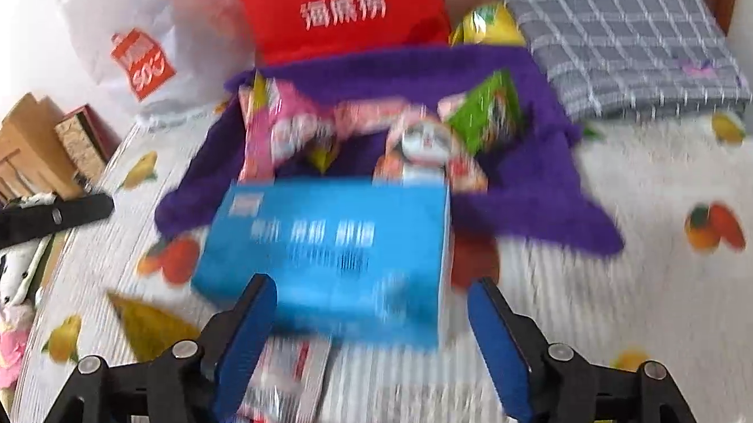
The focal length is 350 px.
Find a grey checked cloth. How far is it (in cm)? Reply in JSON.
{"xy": [624, 37], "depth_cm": 29.7}
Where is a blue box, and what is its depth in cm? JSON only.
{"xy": [353, 254], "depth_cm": 18.2}
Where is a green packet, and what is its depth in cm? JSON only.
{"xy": [488, 118], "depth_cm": 24.3}
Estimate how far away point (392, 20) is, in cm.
34.8
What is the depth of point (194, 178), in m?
0.299
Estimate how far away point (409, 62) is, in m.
0.364
